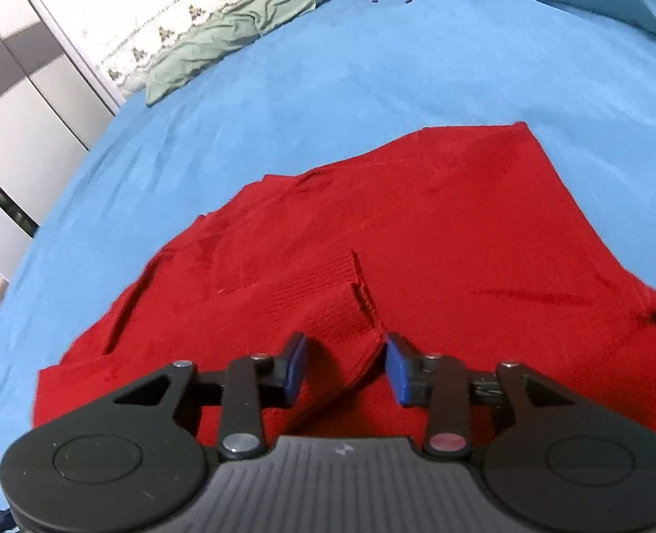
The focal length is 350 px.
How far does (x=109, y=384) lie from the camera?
8.42 inches

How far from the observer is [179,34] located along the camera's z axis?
1074mm

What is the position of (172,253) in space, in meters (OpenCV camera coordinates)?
(-0.148, -0.012, 0.311)

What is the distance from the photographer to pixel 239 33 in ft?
2.765

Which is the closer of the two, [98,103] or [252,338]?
[252,338]

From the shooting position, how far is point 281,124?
43.7 centimetres

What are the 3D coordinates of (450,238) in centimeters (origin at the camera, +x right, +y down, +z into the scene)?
(7.1, -1.6, 19.3)

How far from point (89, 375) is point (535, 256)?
1.082 feet

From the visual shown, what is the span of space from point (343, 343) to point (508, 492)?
11.4cm

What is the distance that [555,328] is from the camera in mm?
126

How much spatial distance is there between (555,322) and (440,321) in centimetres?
5.3

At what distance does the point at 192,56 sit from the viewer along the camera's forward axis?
2.837ft

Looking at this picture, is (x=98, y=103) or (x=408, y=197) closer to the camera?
(x=408, y=197)

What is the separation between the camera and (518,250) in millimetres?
162

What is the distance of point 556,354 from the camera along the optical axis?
4.68 inches

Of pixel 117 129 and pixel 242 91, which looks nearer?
pixel 242 91

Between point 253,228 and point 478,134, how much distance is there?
0.194m

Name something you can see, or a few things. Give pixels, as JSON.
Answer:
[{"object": "garment", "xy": [432, 232]}]
